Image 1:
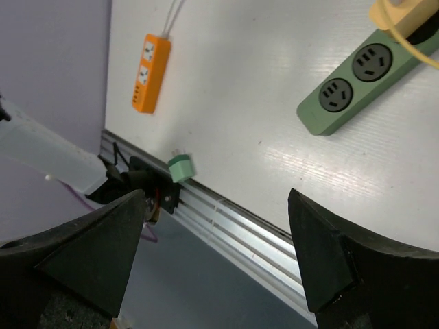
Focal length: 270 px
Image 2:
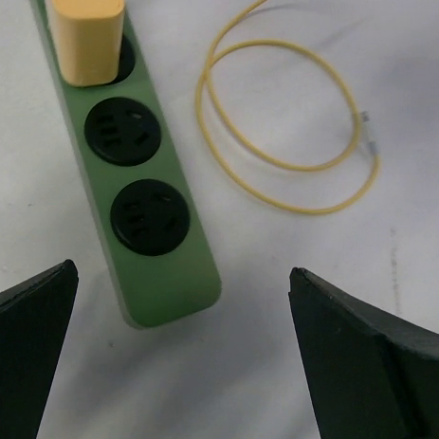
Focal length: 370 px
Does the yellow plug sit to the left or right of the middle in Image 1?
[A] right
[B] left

A

